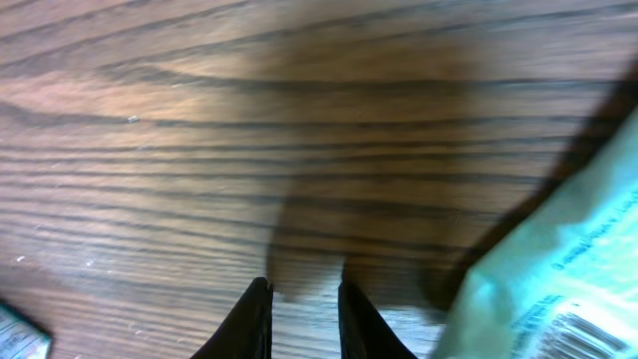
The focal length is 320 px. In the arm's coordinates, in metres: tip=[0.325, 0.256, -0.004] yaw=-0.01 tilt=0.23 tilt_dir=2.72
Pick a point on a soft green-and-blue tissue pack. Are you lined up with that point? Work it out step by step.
Soft green-and-blue tissue pack: pixel (545, 305)
Where the gripper would land: (318, 287)
Error right in the image ≈ 0.058 m
Error up in the image ≈ 0.011 m (measured parallel to the ground, though from here the point appears below the landing spot)
Image right, in the arm's axes = (cos(yaw), sin(yaw)) = (cos(-0.01), sin(-0.01)) = (1.000, -0.010)
Image up, in the arm's axes = (-sin(yaw), cos(yaw)) = (0.010, 1.000)
Move = error right × image right + error up × image up = 0.058 × (1.000, -0.010) + 0.011 × (0.010, 1.000) = (0.058, 0.010) m
Goal = tip + move = (0.325, 0.256) + (0.058, 0.010) = (0.383, 0.266) m
Length of the move = √(0.058² + 0.010²) = 0.059 m
Lined up (within 0.02 m)? 0.059 ≥ 0.02, so no
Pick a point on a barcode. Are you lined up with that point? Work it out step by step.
Barcode: pixel (574, 339)
Where the gripper would land: (318, 287)
Error right in the image ≈ 0.067 m
Error up in the image ≈ 0.001 m
Image right, in the arm's axes = (cos(yaw), sin(yaw)) = (cos(-0.01), sin(-0.01)) = (1.000, -0.010)
Image up, in the arm's axes = (-sin(yaw), cos(yaw)) = (0.010, 1.000)
Move = error right × image right + error up × image up = 0.067 × (1.000, -0.010) + 0.001 × (0.010, 1.000) = (0.067, 0.000) m
Goal = tip + move = (0.325, 0.256) + (0.067, 0.000) = (0.392, 0.256) m
Length of the move = √(0.067² + 0.000²) = 0.067 m
Lined up (within 0.02 m)? 0.067 ≥ 0.02, so no
